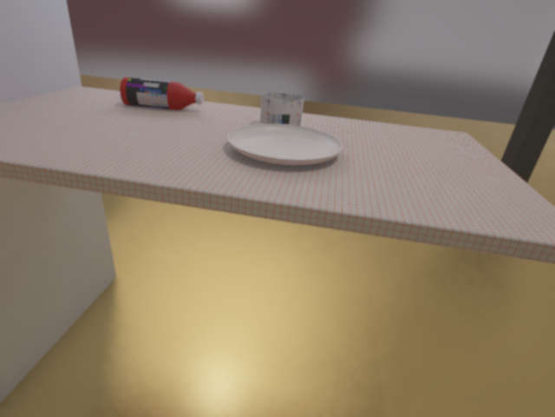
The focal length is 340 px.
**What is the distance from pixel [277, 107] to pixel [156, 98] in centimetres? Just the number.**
32.5

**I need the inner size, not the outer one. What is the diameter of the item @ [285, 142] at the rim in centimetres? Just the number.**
22.0

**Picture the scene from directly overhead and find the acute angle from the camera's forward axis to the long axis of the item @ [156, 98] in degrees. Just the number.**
89

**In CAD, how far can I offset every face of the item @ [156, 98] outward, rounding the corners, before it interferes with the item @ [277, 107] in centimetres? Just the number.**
17.0

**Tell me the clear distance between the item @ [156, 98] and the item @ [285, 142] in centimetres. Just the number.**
21.2

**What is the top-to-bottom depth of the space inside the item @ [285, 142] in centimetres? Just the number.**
1.8

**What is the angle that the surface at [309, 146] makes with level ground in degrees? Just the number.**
0

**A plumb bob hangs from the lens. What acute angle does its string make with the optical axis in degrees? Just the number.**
62

